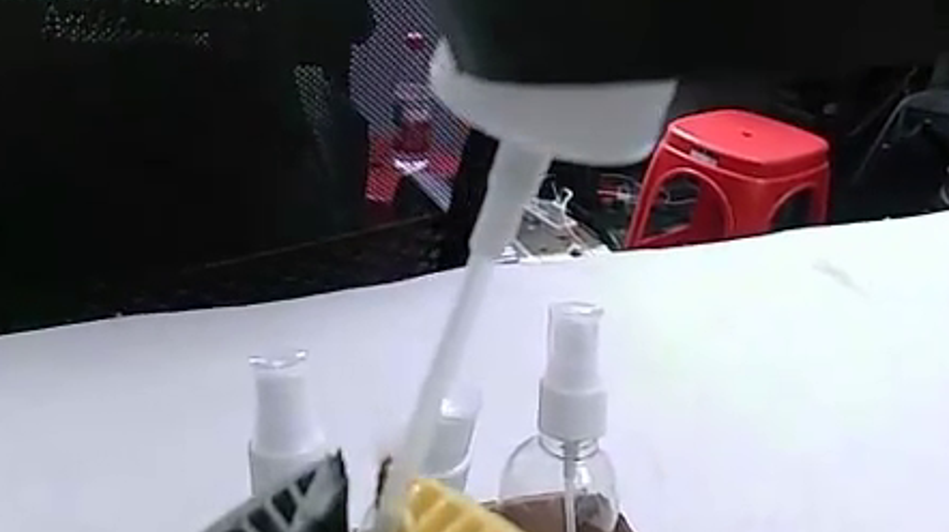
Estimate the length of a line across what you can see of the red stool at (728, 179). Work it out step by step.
Real size ≈ 33.1 cm
Endpoints: (643, 179), (829, 179)
Size in pixels = 829 - 643 = 186 px
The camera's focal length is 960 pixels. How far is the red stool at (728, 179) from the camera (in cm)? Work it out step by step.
Distance from the camera = focal length · real size / size in pixels = 960 · 33.1 / 186 = 170.8 cm
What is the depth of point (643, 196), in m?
1.91
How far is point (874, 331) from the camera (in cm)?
60.7
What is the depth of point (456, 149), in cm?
75.5
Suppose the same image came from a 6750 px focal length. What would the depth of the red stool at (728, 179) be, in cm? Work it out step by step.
Distance from the camera = focal length · real size / size in pixels = 6750 · 33.1 / 186 = 1201.2 cm
